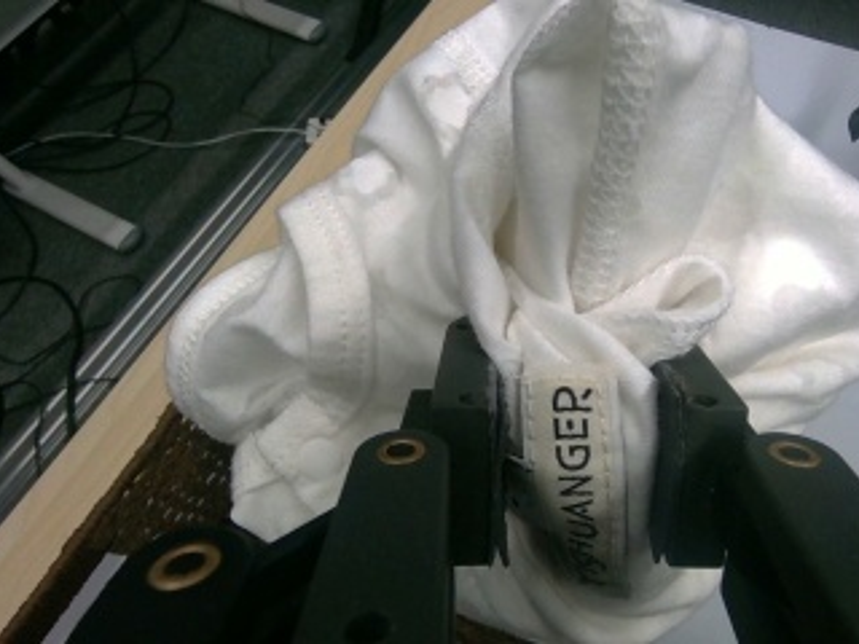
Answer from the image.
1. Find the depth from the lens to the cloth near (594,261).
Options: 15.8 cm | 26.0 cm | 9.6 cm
9.6 cm
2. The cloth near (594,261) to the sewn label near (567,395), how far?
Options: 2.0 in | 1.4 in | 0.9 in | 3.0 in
0.9 in
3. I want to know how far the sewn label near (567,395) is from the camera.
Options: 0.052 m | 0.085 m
0.085 m
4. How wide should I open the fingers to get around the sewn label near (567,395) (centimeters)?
1.4 cm
